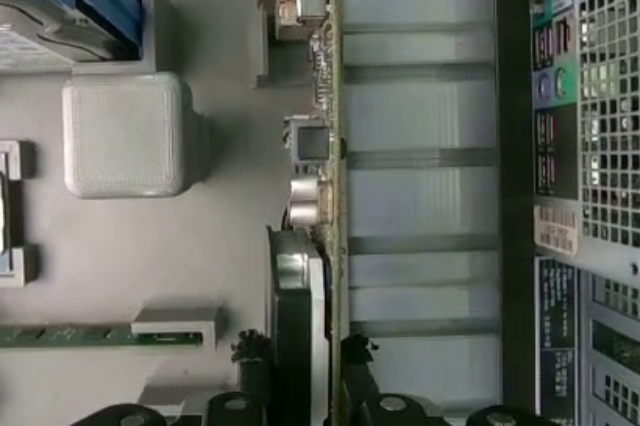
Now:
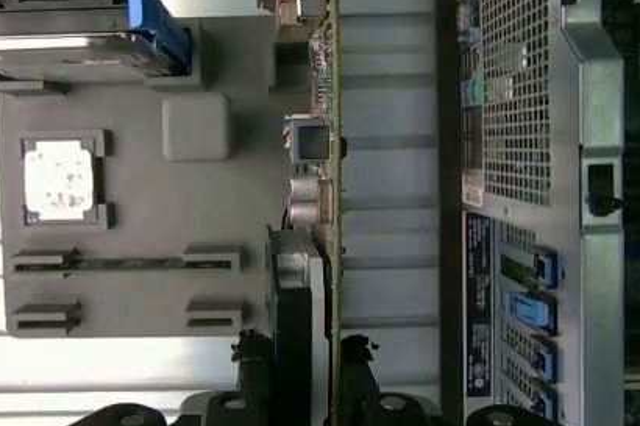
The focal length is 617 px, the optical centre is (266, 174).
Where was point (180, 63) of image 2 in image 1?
[124, 41]
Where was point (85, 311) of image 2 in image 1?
out of view
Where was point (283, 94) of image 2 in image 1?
[277, 89]
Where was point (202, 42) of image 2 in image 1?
[158, 14]
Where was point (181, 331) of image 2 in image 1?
out of view
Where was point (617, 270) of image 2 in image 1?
out of view
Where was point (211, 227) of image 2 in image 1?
[175, 279]
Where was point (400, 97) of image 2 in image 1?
[437, 95]
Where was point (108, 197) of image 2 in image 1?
[29, 237]
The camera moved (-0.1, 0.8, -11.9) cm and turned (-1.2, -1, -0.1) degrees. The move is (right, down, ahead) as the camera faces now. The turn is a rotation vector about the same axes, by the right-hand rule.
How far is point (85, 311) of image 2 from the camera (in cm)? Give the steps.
In image 1: out of view, so can't triangulate
Estimated depth ≈ 40.9 cm
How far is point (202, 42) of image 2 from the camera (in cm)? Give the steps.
In image 1: (158, 14)
Lens distortion: small
With the camera's turn undone = (158, 14) rotated by (1.2, 1, 0.1) degrees = (169, 0)
Parallax in y = 0 − 42 = -42 px
Pixels from centre = 0 − 174 = -174 px
Depth = (focal length × move down − pixels from centre × move ahead) / parallax = (617 × 0.8 − (-174) × (-11.9)) / (-42) = (493.6 − 2070.6) / (-42) = -1577 / (-42) = 37.5 cm
